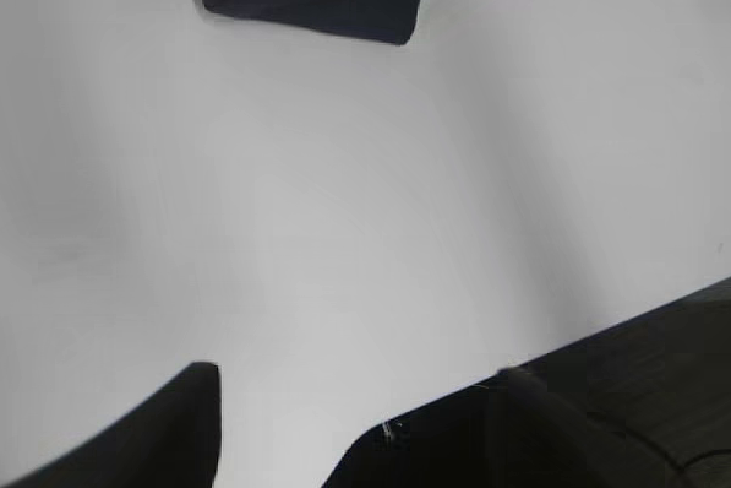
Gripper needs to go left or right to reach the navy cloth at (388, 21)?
Easy: right.

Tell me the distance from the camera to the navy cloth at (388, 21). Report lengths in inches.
I'd say 15.1 in.

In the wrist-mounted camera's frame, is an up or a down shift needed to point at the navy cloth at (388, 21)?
Up.

